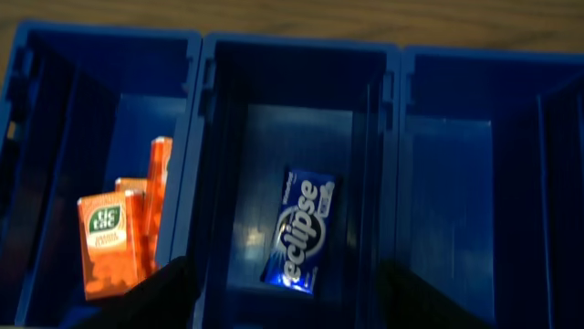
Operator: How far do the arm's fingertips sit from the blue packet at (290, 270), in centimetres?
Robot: 8.8 centimetres
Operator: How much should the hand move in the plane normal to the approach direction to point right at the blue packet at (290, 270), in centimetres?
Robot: left by 0.1 centimetres; down by 6.7 centimetres
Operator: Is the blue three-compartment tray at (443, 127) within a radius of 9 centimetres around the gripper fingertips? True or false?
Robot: false
